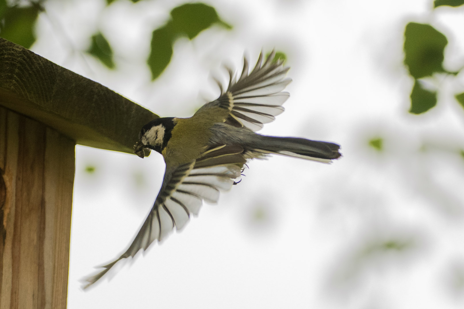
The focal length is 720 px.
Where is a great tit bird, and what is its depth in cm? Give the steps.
Location: (216, 149)
Endpoints: (86, 287), (290, 81)
Size in the image = sqrt((290 - 86)^2 + (287 - 81)^2) = 290 px
Actual size: about 19.0 cm
Depth = focal length * actual size / size in the image = 720 * 19.0 / 290 = 47.2 cm
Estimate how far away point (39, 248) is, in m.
0.489
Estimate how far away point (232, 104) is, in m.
0.526
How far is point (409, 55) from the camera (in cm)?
46.0
